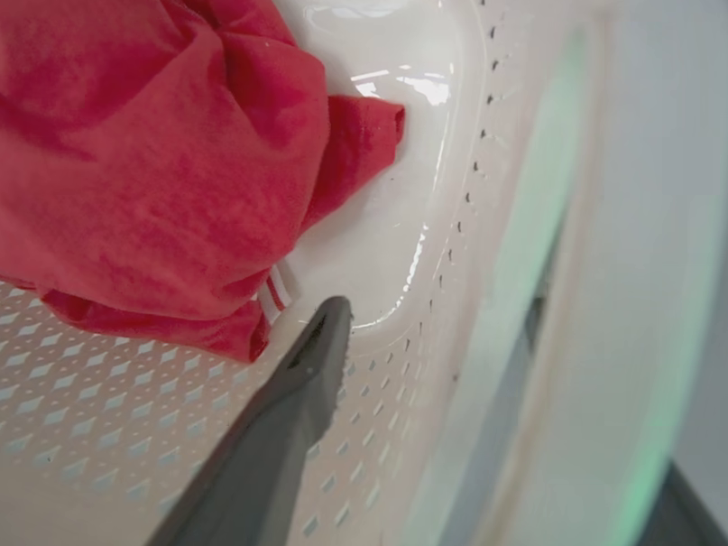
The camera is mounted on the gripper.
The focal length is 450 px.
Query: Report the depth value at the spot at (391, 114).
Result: about 199 millimetres
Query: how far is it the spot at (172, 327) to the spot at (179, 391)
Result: about 30 millimetres
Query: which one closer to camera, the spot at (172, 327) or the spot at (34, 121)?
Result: the spot at (34, 121)
